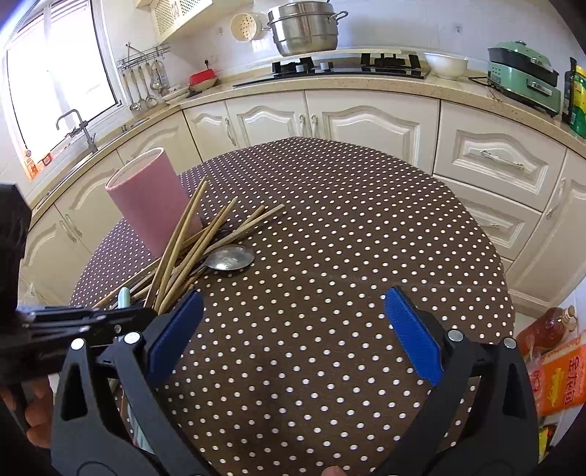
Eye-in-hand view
<question>Guess how far the spot at column 403, row 304 is from the lens. Reply in plain English.</question>
<answer>The depth is 9.1 centimetres.</answer>
<question>For this image, determine the depth of the spoon bowl at column 230, row 257. Reply in plain English.</question>
<answer>Depth: 21.3 centimetres.</answer>
<question>How far does the camera sit from the spot at column 114, row 303? Reply in plain English.</question>
<answer>Roughly 19.5 centimetres.</answer>
